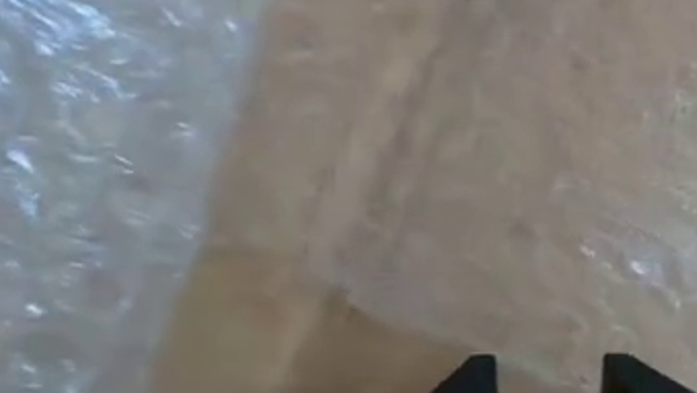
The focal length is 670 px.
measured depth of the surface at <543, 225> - 12.2 cm
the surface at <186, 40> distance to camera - 13.0 cm
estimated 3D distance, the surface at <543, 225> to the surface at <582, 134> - 2.2 cm
